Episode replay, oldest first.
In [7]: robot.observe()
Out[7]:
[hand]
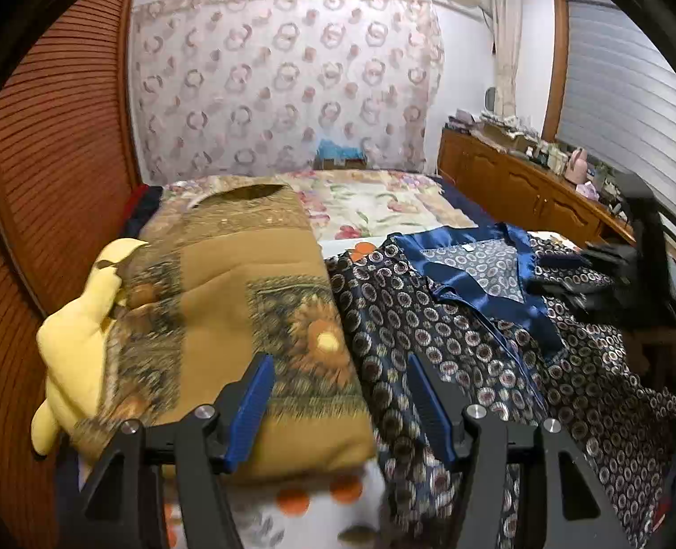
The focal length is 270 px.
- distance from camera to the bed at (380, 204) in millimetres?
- 1092 millimeters
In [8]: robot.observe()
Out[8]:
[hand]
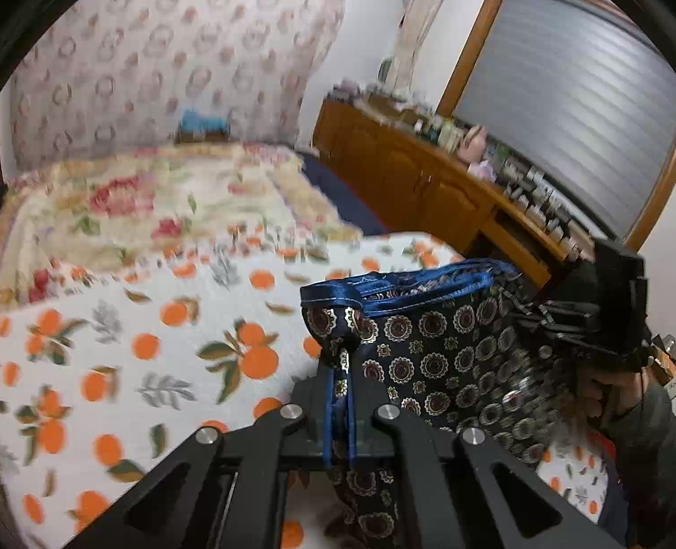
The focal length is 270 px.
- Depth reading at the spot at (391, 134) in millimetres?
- 1407 millimeters
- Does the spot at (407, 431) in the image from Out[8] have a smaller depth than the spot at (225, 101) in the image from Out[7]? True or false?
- true
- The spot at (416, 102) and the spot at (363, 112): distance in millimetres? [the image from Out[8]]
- 349 millimeters
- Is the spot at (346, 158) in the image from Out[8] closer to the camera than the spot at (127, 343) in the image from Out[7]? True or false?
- false
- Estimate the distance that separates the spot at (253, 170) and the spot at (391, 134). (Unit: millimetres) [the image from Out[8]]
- 861 millimeters
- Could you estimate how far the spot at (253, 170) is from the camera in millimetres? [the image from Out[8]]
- 978 millimeters
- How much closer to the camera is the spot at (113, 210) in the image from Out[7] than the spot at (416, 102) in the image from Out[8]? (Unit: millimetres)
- 731 millimeters
